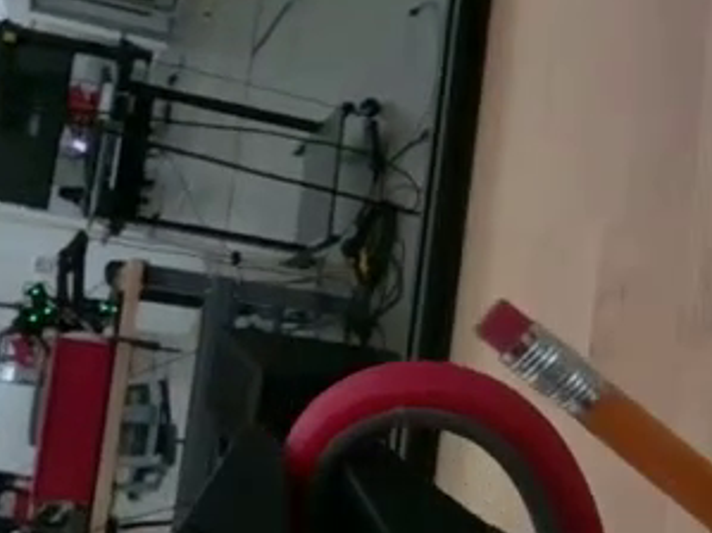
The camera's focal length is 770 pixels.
### Depth of the spot at pixel (334, 434) from the viewer, in metres? Round it.
Around 0.1 meters.

### What's the camera's distance to the spot at pixel (427, 396), in metres? Round it.
Around 0.1 meters.

### How far are the spot at pixel (105, 508) and the spot at pixel (329, 189) from each other, in metres? Round it.
Around 1.5 meters.

### how far between the spot at pixel (427, 396) and the spot at pixel (551, 136)
[metres] Round it.
Around 0.3 meters.

### Any idea how far the spot at pixel (94, 436) is from the spot at pixel (334, 434), in metres? Round it.
Around 2.7 meters.

### Which of these two is further from the camera: the spot at pixel (551, 136), the spot at pixel (329, 189)?
The spot at pixel (329, 189).

### How far does the spot at pixel (105, 508) lie from the point of view of this shot, in metres? Round it.
Around 2.5 meters.

